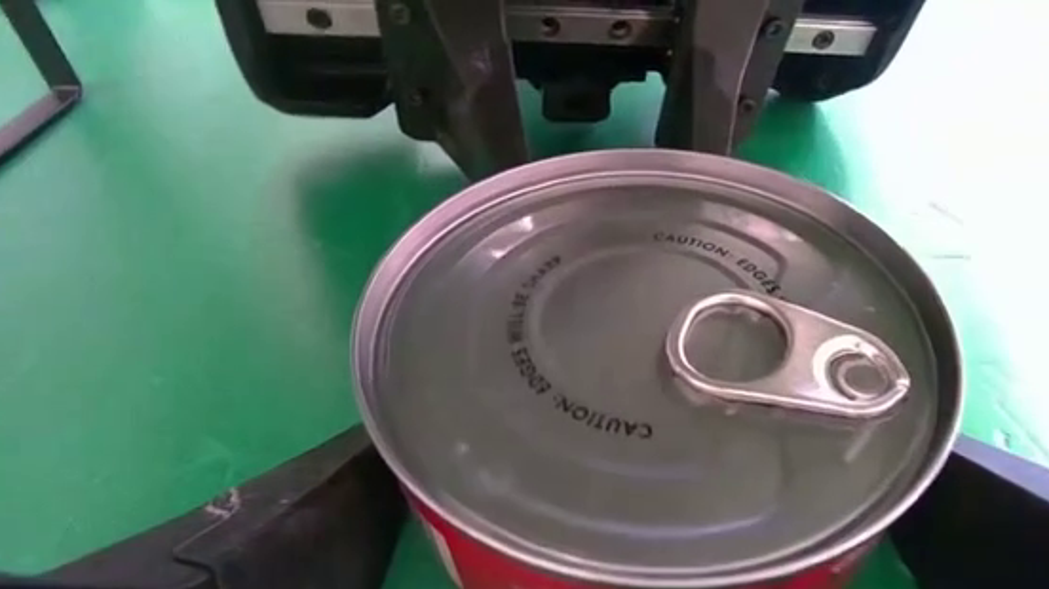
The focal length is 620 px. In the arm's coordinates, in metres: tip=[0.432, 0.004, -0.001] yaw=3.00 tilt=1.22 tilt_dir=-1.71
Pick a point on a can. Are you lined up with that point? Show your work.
Can: at (654, 398)
Where the gripper would land, going straight down: (657, 448)
Error right in the picture ≈ -0.002 m
Error up in the picture ≈ -0.006 m (measured parallel to the ground, though from here the point appears above the landing spot)
Picture right, in the arm's axes = (cos(yaw), sin(yaw)) = (cos(3.00), sin(3.00)) = (-0.990, 0.141)
Picture up, in the arm's axes = (-sin(yaw), cos(yaw)) = (-0.141, -0.990)
Move = error right × picture right + error up × picture up = -0.002 × (-0.990, 0.141) + (-0.006) × (-0.141, -0.990) = (0.003, 0.006) m
New position = tip + move = (0.432, 0.004) + (0.003, 0.006) = (0.435, 0.010) m
Distance to move = √(0.003² + 0.006²) = 0.007 m
Lined up (within 0.02 m)? 0.007 < 0.02, so yes
